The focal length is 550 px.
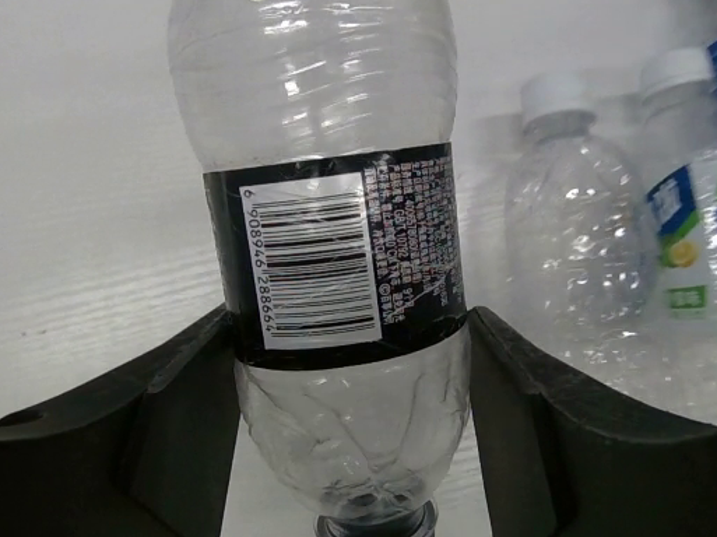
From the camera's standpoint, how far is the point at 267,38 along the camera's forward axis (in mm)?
104

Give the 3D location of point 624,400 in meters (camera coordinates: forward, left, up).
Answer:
(0.082, -0.041, -0.020)

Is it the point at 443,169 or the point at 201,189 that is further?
the point at 201,189

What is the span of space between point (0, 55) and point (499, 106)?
9.24 inches

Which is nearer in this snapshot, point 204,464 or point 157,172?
point 204,464

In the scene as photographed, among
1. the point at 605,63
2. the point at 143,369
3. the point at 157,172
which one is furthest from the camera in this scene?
the point at 605,63

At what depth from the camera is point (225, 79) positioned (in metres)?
0.107

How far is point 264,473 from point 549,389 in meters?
0.182

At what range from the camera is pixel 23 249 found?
0.785 feet

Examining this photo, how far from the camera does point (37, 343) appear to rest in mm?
235

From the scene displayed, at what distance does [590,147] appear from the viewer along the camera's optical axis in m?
0.235

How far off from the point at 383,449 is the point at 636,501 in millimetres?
72

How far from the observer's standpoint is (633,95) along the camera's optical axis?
0.285 metres

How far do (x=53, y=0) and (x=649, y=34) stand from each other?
30.4cm

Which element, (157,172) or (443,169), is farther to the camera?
(157,172)

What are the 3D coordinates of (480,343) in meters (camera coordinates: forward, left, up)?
(0.127, -0.028, -0.017)

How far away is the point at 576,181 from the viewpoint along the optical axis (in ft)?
0.763

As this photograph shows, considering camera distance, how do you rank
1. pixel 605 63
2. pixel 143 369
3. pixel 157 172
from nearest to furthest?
1. pixel 143 369
2. pixel 157 172
3. pixel 605 63

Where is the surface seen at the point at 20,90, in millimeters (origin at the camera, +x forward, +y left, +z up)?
(247, 151, 80)

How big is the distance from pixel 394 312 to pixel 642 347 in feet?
0.601

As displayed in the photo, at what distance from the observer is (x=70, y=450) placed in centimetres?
6.6

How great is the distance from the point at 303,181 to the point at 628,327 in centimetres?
19.4

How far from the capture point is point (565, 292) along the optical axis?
245 mm
